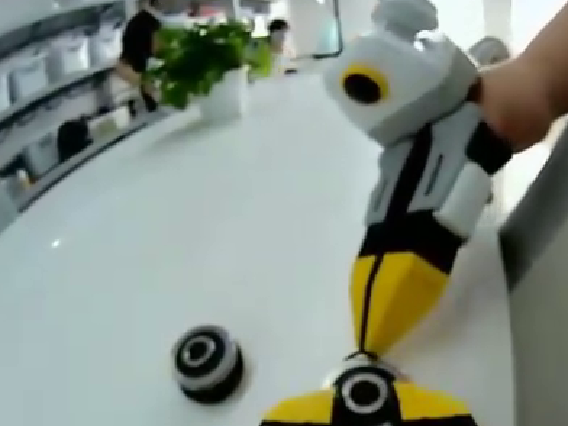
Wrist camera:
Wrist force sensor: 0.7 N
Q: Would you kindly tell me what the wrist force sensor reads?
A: 0.7 N
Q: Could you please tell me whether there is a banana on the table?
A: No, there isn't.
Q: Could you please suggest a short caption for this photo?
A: Round ringed objects at a white table
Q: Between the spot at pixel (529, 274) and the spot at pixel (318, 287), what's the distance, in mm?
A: 165 mm
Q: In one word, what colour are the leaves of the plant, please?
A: Green
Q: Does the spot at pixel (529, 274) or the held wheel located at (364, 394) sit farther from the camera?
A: The spot at pixel (529, 274)
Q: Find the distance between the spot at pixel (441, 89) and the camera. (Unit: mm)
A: 134 mm
